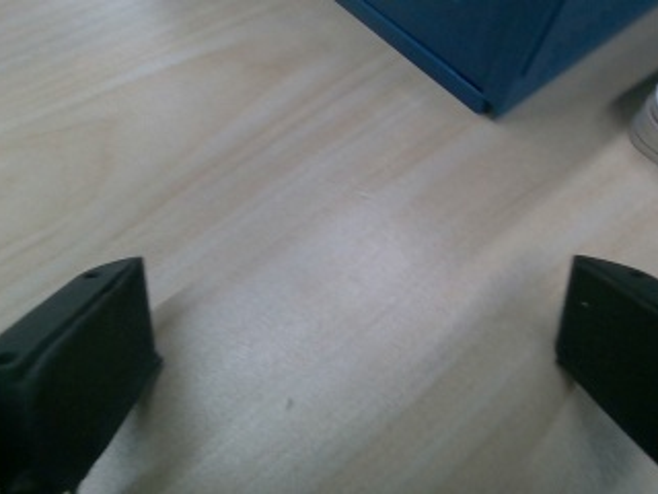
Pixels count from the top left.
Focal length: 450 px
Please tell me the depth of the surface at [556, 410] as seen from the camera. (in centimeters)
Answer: 9.4
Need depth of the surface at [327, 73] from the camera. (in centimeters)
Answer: 13.5
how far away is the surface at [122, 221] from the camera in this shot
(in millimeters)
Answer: 110
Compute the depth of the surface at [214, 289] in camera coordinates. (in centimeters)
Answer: 10.3
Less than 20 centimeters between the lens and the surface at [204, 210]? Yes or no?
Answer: yes
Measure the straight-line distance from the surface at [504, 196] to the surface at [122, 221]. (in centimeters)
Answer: 9.8
